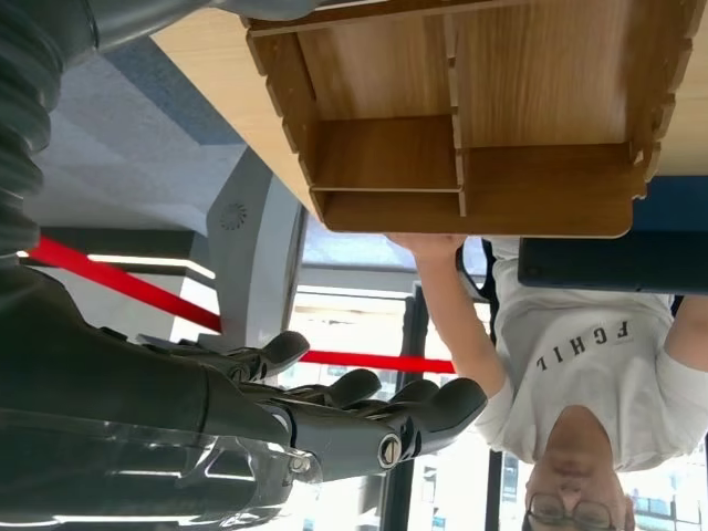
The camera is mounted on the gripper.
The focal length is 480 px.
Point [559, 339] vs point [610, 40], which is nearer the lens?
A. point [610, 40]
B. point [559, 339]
A.
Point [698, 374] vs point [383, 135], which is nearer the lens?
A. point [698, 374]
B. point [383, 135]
B.
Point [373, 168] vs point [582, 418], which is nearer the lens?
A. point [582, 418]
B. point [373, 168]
B.
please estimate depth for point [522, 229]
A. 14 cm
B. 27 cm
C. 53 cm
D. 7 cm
B.
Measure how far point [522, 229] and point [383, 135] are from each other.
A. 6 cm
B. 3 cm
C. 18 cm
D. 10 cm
D.
